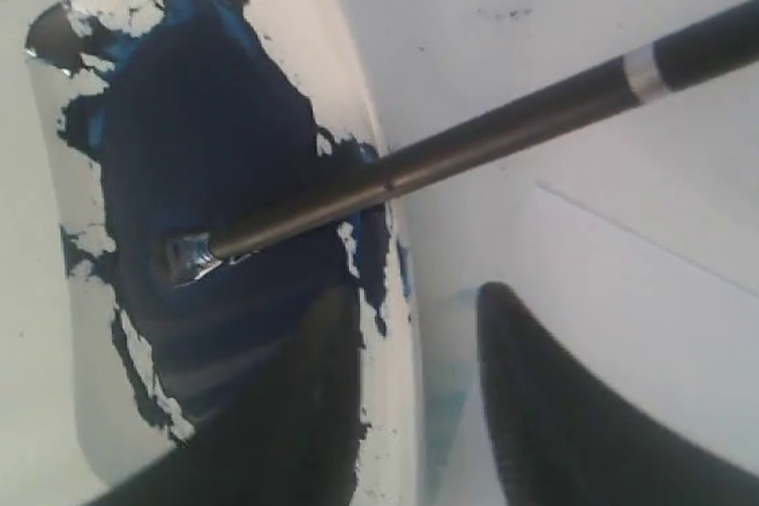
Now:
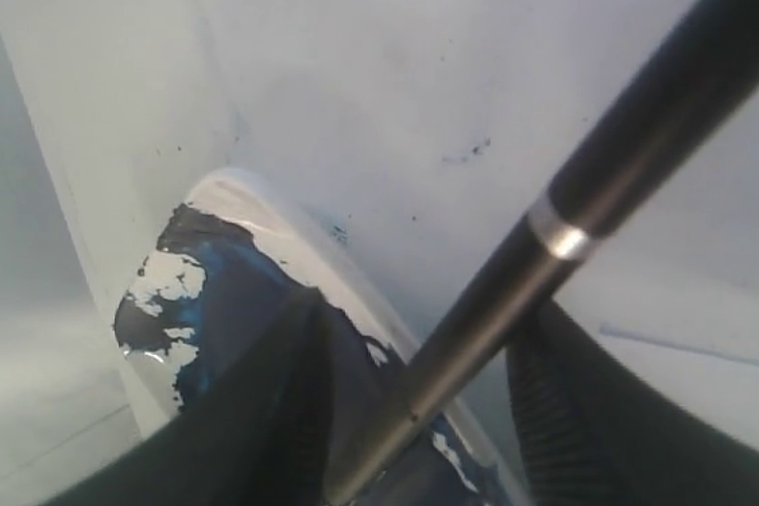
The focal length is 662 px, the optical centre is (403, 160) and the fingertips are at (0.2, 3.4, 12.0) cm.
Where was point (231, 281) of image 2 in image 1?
[189, 35]
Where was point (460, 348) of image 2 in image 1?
[470, 145]
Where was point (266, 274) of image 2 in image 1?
[238, 42]
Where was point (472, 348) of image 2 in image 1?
[485, 146]
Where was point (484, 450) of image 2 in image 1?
[404, 237]
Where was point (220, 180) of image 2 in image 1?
out of view
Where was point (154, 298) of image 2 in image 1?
[90, 19]
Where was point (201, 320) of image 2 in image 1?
[128, 60]
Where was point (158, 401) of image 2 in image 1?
[40, 115]
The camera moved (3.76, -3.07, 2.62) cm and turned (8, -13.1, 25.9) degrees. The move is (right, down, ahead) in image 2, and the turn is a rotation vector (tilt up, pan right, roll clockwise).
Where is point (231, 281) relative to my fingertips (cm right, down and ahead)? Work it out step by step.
Same point in image 1: (189, 35)
Lens distortion: small
With the camera's turn undone = (189, 35) rotated by (-8, 13.1, -25.9) degrees = (333, 197)
Shift in x = 333 - 231 = 102 px
Pixels from centre = 333 - 403 = -70 px
Depth = (focal length * move right - pixels from centre * move ahead) / shift = (662 * 3.76 - (-70) * 2.62) / 102 = (2489.12 - (-183.4)) / 102 = 2672.52 / 102 = 26.2 cm
Right of the camera = (x - centre x) * depth / focal length = (231 - 403) * 26.2 / 662 = -6.8 cm
Down from the camera = (y - centre y) * depth / focal length = (281 - 160) * 26.2 / 662 = 4.8 cm
Offset = (right, down, depth) - fingertips = (-6.8, 4.8, 26.2) - (0.2, 3.4, 12.0) = (-7.0, 1.4, 14.2) cm
Between the fingers? no
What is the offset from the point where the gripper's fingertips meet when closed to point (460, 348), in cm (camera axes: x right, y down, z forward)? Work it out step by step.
Same point in image 1: (470, 145)
Lens distortion: small
With the camera's turn undone = (470, 145) rotated by (-8, 13.1, -25.9) degrees = (632, 172)
Shift in y = 172 - 348 = -176 px
Pixels from centre = 172 - 160 = 12 px
Depth = (focal length * move down - pixels from centre * move ahead) / shift = (662 * (-3.07) - 12 * 2.62) / (-176) = (-2032.34 - 31.44) / (-176) = -2063.78 / (-176) = 11.7 cm
Right of the camera = (x - centre x) * depth / focal length = (460 - 403) * 11.7 / 662 = 1.0 cm
Down from the camera = (y - centre y) * depth / focal length = (348 - 160) * 11.7 / 662 = 3.3 cm
Offset = (right, down, depth) - fingertips = (1.0, 3.3, 11.7) - (0.2, 3.4, 12.0) = (0.8, -0.1, -0.3) cm
Between the fingers? yes
